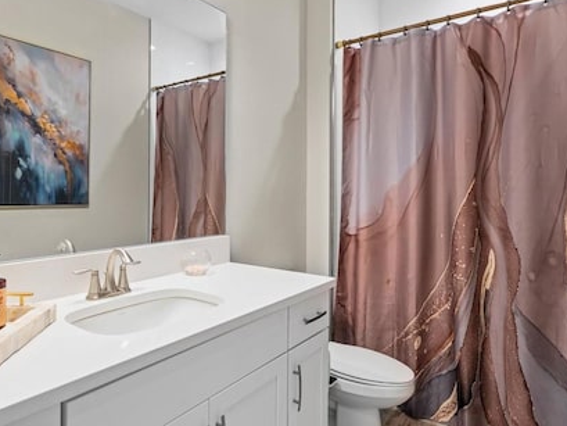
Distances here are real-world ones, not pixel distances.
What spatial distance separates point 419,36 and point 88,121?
1610mm

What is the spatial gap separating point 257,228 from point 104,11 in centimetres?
110

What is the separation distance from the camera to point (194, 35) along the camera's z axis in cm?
161

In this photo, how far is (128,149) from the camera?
136 cm

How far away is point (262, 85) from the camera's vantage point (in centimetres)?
195

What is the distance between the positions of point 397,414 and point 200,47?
78.9 inches

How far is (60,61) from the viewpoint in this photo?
1.13m

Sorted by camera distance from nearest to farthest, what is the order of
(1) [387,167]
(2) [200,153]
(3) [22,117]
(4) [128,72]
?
(3) [22,117], (4) [128,72], (2) [200,153], (1) [387,167]

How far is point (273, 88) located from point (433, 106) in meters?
0.77

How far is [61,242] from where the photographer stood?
1.18 metres

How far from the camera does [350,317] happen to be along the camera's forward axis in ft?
7.52

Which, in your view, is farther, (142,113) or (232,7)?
(232,7)

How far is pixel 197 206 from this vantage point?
1.65 metres

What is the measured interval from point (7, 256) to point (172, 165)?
2.16 feet

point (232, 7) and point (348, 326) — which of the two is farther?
point (348, 326)

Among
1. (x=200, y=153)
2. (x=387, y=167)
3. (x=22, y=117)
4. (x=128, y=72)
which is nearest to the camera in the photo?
(x=22, y=117)

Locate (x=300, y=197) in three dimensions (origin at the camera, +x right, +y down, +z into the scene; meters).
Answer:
(0.08, -0.09, 2.25)

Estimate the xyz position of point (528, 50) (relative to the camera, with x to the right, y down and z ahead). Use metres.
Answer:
(1.03, -0.69, 1.82)

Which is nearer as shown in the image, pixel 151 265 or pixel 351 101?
pixel 151 265

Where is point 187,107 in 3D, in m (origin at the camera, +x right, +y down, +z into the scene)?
(-0.39, -0.42, 1.59)

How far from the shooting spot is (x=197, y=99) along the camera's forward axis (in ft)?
5.36

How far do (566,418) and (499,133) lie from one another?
46.8 inches

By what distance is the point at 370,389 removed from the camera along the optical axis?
5.74ft
